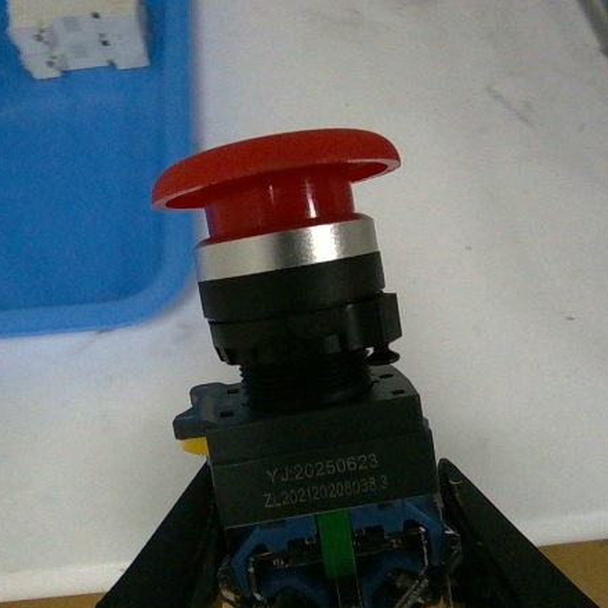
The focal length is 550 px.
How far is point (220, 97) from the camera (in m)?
0.34
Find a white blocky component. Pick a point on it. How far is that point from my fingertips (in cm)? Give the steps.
Where the fingertips would meet: at (321, 456), depth ≈ 10.2 cm
White blocky component: at (60, 35), depth ≈ 33.0 cm
Ahead = object depth - fingertip depth = 33.0 - 10.2 = 22.8 cm
Right of the fingertips ≈ -13.8 cm
Down from the fingertips ≈ -20.5 cm
Distance = sqrt(ahead^2 + right^2 + down^2) = sqrt(22.8^2 + (-13.8)^2 + (-20.5)^2) = 33.6 cm
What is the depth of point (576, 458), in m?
0.24
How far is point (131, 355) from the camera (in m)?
0.27
